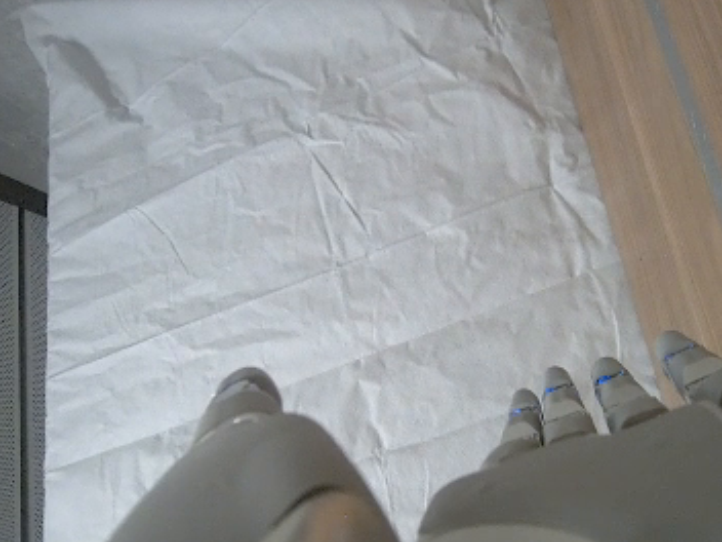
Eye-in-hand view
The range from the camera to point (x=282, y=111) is 72 cm.
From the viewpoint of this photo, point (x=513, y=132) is 57 cm away.
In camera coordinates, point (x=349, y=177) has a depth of 64 cm.
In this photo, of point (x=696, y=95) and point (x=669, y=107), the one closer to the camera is point (x=696, y=95).
